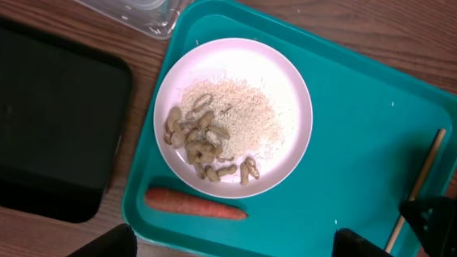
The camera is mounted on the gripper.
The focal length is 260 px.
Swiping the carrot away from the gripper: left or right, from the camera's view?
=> left
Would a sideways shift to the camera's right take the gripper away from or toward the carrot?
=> away from
